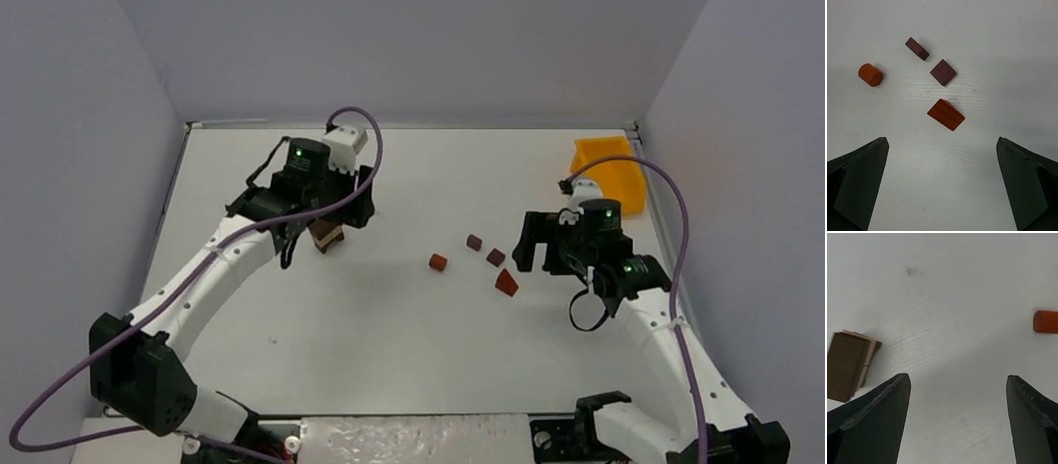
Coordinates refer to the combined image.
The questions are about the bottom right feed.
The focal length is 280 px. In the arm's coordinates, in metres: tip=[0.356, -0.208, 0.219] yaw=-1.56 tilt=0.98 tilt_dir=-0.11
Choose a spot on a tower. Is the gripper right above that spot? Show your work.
Tower: pixel (846, 364)
Where the gripper would land: (936, 375)
Gap right in the picture ≈ -0.086 m
Gap up in the picture ≈ 0.011 m
Picture right, in the arm's axes = (cos(yaw), sin(yaw)) = (cos(-1.56), sin(-1.56)) = (0.011, -1.000)
Picture up, in the arm's axes = (-sin(yaw), cos(yaw)) = (1.000, 0.011)
Move = gap right × picture right + gap up × picture up = -0.086 × (0.011, -1.000) + 0.011 × (1.000, 0.011) = (0.010, 0.086) m
Target = tip + move = (0.356, -0.208) + (0.010, 0.086) = (0.366, -0.122) m
Distance to move = √(0.010² + 0.086²) = 0.087 m
Lined up (within 0.02 m)? 0.087 ≥ 0.02, so no
